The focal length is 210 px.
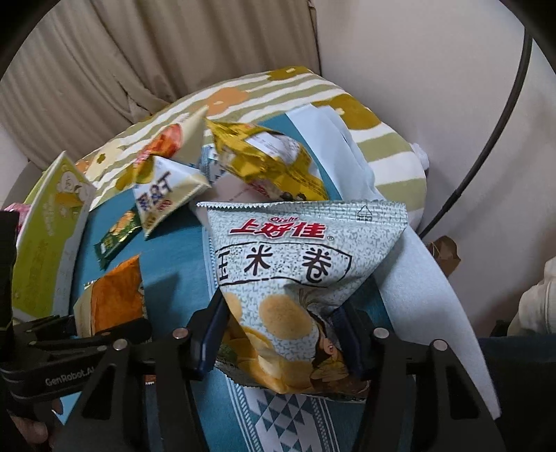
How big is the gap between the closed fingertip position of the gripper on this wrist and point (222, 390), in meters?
0.095

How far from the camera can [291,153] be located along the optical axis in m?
0.128

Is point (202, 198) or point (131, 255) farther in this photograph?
point (131, 255)

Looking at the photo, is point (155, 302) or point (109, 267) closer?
point (155, 302)

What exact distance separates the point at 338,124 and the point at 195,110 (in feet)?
2.827

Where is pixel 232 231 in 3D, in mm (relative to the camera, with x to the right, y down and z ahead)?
(-24, -3, 109)

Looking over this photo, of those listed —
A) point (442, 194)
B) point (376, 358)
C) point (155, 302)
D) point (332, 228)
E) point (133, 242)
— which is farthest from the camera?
point (442, 194)

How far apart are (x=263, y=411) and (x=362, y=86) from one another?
3.474 feet

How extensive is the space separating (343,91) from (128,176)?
86.4 cm

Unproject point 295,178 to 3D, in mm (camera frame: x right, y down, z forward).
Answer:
(12, -41, 148)

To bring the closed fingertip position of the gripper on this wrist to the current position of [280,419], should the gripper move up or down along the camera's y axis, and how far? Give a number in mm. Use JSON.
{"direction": "down", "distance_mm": 97}

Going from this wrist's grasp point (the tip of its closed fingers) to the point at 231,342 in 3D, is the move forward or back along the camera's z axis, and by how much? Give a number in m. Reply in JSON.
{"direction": "back", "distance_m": 0.031}

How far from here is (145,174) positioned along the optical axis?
7.11 inches

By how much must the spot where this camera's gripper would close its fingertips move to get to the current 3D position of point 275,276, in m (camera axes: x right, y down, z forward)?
(-0.002, -0.021, -0.046)

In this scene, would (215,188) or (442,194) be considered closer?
(215,188)

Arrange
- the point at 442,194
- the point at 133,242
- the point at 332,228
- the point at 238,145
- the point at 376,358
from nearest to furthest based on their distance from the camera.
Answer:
the point at 376,358
the point at 332,228
the point at 238,145
the point at 133,242
the point at 442,194

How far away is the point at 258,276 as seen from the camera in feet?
0.280

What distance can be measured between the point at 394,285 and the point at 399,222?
1.88 inches

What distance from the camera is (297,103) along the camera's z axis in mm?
640

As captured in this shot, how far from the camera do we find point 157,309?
0.575ft

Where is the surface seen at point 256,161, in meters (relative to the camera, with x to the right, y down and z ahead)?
(-0.012, -0.043, 0.116)

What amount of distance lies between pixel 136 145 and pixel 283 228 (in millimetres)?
1054

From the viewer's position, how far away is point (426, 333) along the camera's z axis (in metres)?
0.098

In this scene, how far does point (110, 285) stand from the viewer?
122 mm

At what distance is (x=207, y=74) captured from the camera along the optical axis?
909mm

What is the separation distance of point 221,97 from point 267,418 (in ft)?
3.467

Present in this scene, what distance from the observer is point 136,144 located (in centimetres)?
79.4
